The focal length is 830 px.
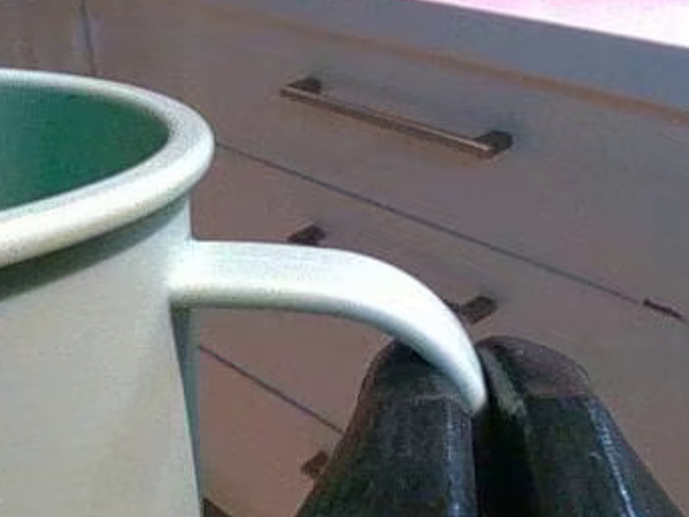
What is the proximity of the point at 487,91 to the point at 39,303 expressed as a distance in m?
0.492

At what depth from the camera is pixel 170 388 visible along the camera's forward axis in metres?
0.095

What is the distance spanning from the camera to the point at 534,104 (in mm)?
516

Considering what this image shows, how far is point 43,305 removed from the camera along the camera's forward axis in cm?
7.5

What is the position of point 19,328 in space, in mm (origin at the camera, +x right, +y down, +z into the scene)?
(-28, 6, 74)

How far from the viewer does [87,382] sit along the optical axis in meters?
0.082

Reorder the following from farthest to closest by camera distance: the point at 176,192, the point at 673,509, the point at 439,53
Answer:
the point at 439,53
the point at 176,192
the point at 673,509

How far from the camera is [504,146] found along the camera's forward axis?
1.769ft

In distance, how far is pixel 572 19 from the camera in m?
0.494

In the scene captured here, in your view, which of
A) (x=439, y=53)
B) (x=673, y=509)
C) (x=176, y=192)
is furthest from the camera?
(x=439, y=53)

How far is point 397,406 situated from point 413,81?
527 mm

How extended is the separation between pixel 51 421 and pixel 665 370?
0.492m

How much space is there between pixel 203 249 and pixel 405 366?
2.9 centimetres

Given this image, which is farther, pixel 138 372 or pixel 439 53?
pixel 439 53

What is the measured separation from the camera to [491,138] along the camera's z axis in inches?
21.36

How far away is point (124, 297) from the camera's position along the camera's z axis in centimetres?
8.4

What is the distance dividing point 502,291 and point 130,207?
52.9 centimetres

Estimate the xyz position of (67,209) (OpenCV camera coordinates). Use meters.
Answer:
(-0.024, -0.004, 0.074)

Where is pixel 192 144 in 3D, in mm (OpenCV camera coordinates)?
(-17, -13, 96)

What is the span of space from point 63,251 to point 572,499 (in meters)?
0.048

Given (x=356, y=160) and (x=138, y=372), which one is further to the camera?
(x=356, y=160)

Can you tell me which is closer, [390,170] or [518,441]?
[518,441]

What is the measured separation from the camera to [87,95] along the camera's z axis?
125 mm
